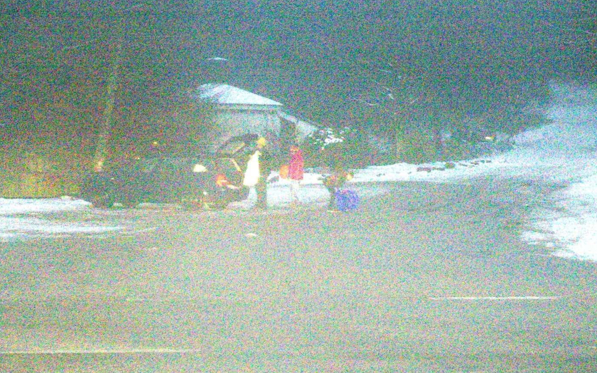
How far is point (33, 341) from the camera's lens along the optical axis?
37.1ft

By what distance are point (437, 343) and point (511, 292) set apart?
4317 mm

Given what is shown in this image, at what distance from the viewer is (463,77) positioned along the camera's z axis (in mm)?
66473

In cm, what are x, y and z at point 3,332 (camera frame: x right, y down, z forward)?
(-234, 115, 1170)

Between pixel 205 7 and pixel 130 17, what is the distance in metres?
5.85

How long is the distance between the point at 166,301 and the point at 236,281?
1878 millimetres

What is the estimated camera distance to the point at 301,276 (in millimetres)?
17404

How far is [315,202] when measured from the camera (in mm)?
36869

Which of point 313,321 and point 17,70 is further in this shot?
point 17,70

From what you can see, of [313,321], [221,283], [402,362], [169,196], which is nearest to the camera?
[402,362]

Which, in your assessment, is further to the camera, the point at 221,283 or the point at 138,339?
the point at 221,283

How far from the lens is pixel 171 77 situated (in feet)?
141

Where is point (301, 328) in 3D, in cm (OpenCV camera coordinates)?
(3, 116, 1220)

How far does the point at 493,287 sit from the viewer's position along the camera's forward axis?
16.5 metres

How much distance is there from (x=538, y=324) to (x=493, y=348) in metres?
1.37

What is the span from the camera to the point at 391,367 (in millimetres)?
10158

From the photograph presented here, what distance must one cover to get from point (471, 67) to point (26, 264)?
49496mm

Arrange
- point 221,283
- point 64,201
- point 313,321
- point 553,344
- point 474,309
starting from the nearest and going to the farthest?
point 553,344 < point 313,321 < point 474,309 < point 221,283 < point 64,201

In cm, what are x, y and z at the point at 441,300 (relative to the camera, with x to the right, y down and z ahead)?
(144, 113, 1484)

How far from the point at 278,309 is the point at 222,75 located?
32208mm

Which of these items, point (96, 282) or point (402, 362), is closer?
point (402, 362)

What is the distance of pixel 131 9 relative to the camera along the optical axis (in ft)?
136

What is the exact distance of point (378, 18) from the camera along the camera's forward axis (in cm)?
6729
